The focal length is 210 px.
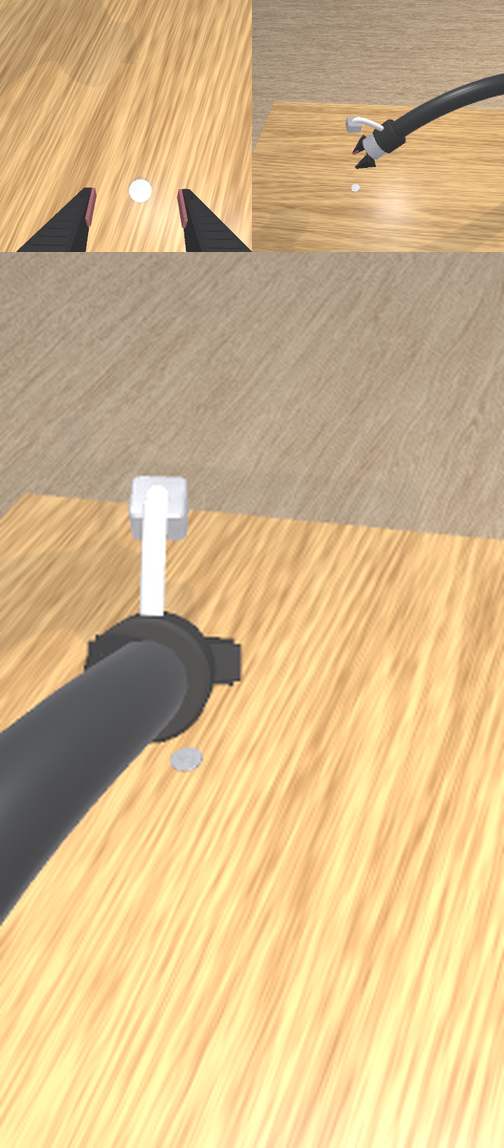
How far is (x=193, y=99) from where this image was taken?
25.4 cm

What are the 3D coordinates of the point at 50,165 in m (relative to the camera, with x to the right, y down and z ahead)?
(-0.090, 0.048, 0.249)

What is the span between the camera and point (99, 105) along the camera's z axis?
0.272 m

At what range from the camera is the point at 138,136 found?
24.6 cm

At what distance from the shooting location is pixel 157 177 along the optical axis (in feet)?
0.728

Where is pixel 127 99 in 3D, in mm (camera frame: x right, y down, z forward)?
(2, -32, 269)

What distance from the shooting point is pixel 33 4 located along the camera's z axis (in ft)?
1.217

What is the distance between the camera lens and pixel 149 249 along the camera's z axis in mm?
193

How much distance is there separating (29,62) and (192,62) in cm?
23.0

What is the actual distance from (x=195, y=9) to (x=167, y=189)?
0.257 metres

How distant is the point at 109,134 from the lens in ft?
0.831

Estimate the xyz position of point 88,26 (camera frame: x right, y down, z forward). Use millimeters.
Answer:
(-55, -145, 332)

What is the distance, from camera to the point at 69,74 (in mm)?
300

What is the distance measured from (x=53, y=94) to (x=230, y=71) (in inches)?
9.11

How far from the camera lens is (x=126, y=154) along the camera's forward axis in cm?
23.9
